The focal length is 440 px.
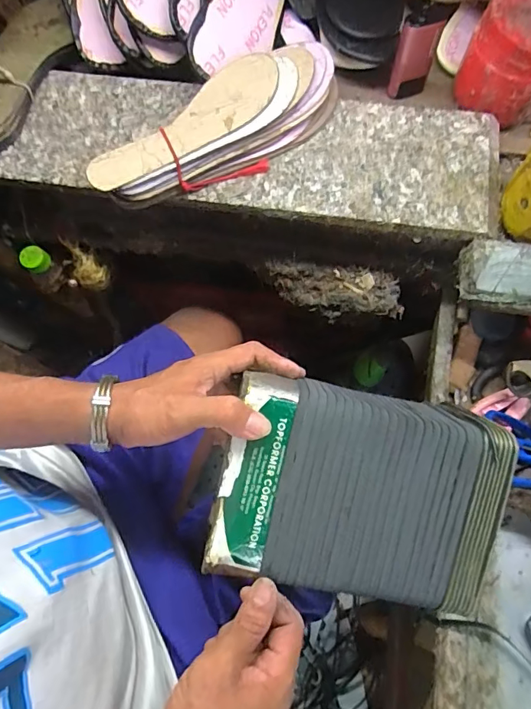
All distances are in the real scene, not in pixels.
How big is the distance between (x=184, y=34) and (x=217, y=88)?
0.224 feet

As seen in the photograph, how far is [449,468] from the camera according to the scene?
1.122 feet

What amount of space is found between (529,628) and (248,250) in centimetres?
52.1

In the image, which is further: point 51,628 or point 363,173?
point 363,173

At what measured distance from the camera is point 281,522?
340 millimetres

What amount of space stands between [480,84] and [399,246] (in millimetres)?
188

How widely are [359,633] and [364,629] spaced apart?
15 mm

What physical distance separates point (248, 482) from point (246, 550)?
0.172 ft

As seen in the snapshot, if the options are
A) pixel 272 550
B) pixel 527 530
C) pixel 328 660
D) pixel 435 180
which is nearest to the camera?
pixel 272 550

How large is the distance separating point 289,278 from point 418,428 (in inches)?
10.16

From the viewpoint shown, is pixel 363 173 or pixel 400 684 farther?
pixel 400 684

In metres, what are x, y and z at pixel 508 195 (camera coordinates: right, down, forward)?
(0.247, -0.161, 0.426)

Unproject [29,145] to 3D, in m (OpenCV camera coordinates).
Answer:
(-0.256, -0.230, 0.501)

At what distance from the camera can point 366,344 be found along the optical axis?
0.918m

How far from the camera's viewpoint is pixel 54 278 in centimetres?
61.5

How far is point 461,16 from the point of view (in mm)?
512

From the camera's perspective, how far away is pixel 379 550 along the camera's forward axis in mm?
345

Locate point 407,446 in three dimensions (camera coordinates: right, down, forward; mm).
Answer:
(111, 71, 338)

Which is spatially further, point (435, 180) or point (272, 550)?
point (435, 180)

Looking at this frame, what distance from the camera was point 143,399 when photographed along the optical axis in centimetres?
34.5

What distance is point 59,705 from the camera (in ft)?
0.952

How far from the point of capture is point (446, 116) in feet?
1.511

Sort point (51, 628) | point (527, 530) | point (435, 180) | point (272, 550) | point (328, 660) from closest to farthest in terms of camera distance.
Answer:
point (51, 628) → point (272, 550) → point (435, 180) → point (527, 530) → point (328, 660)
